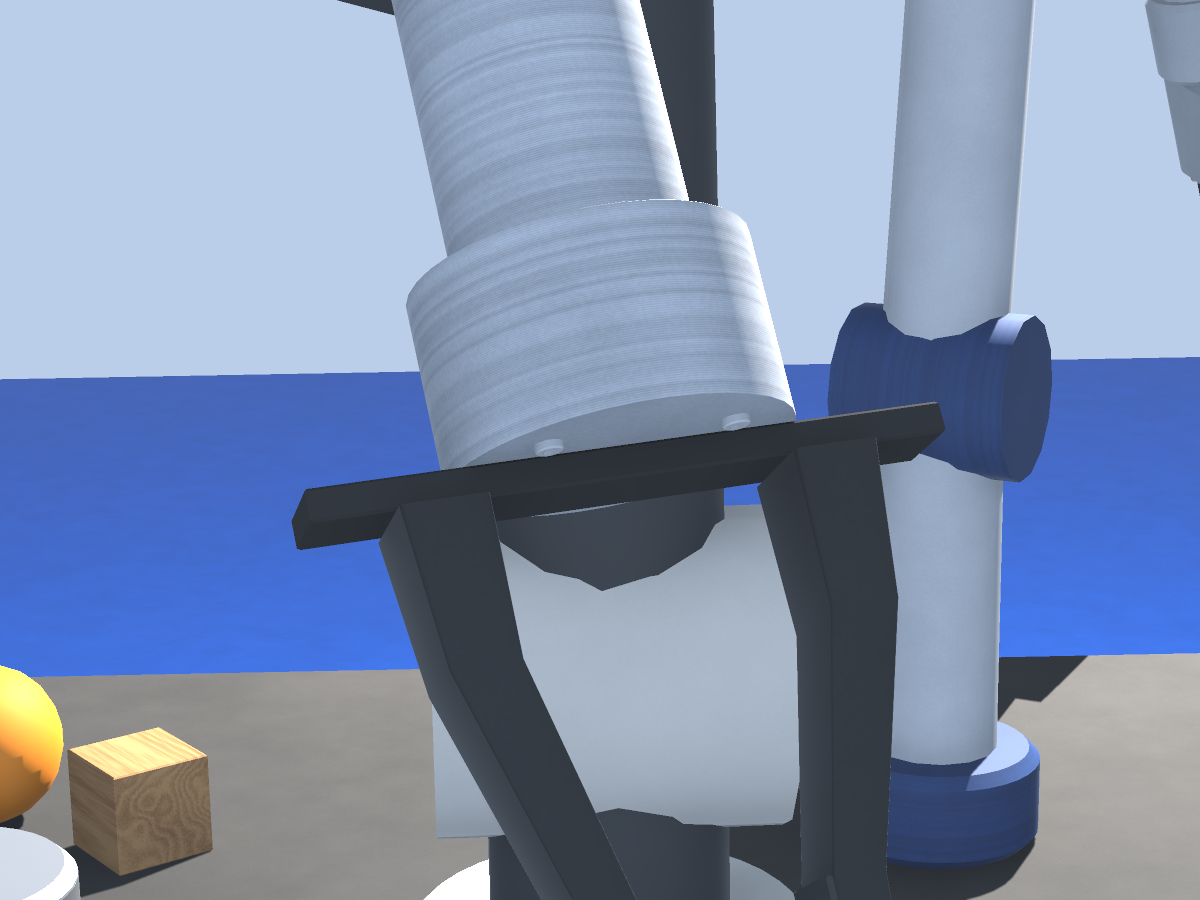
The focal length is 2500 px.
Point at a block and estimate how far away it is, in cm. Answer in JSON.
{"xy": [140, 800], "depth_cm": 89.7}
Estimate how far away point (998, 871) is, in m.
0.891
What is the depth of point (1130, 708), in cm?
105.2
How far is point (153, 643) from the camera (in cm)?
360.8
